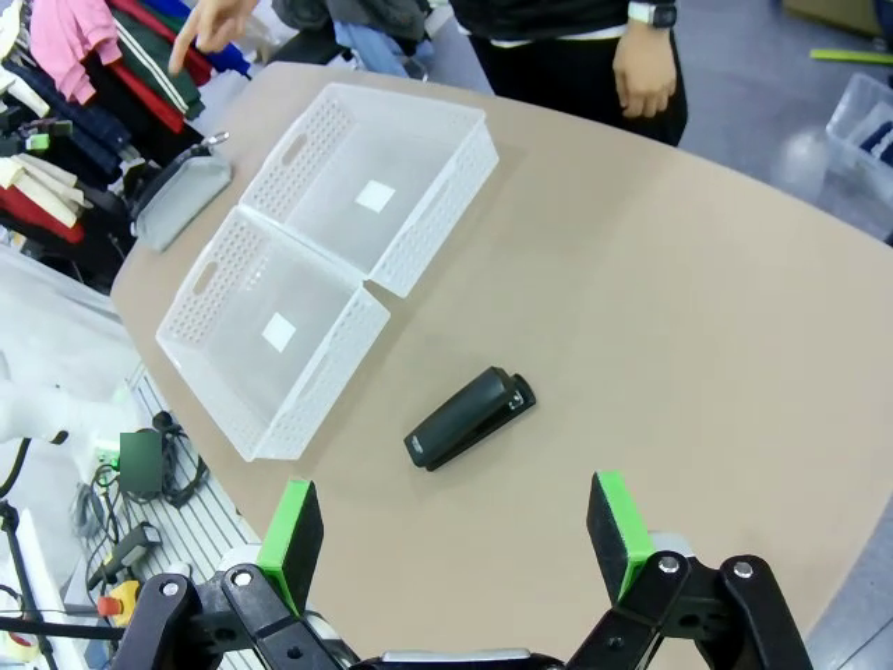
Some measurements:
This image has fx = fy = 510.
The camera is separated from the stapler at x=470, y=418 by 0.421m.
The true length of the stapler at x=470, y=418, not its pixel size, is 0.119m.
